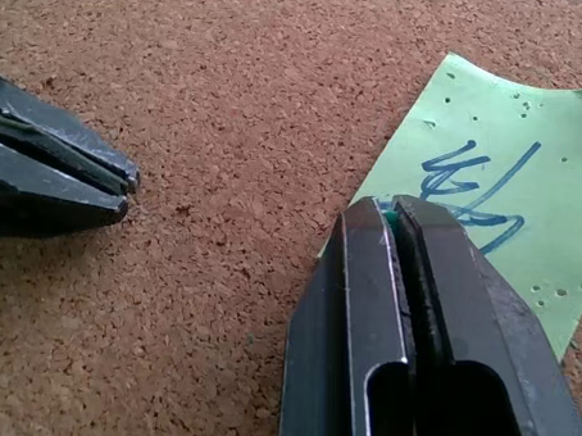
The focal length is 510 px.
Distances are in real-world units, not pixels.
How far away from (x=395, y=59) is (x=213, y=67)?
5.1 cm

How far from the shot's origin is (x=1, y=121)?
99 millimetres

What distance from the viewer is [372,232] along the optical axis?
8.0 centimetres

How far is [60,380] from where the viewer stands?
98mm

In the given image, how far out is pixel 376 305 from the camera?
0.212 ft

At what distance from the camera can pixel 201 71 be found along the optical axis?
141 mm

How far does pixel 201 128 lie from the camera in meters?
0.129

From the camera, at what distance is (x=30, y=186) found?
0.096 meters

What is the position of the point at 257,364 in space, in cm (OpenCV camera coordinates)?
(-0.6, 2.7, 9.7)

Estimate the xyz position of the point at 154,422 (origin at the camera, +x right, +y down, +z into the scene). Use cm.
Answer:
(-2.4, 3.6, 9.3)

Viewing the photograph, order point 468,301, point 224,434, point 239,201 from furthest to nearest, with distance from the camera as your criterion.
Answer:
point 239,201, point 224,434, point 468,301

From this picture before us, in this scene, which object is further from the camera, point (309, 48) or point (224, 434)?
point (309, 48)

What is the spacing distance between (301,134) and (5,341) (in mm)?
78

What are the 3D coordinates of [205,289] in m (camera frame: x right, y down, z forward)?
(-0.017, 0.015, 0.106)

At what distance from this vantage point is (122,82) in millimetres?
140

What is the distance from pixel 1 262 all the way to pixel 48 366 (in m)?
0.028

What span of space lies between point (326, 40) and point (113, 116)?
0.063 meters

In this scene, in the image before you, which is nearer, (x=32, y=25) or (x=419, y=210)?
(x=419, y=210)

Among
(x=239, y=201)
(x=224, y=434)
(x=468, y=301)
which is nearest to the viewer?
(x=468, y=301)

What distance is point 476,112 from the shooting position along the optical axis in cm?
12.4

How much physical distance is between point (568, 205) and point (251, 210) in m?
0.071

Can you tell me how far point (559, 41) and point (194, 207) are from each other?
112 mm
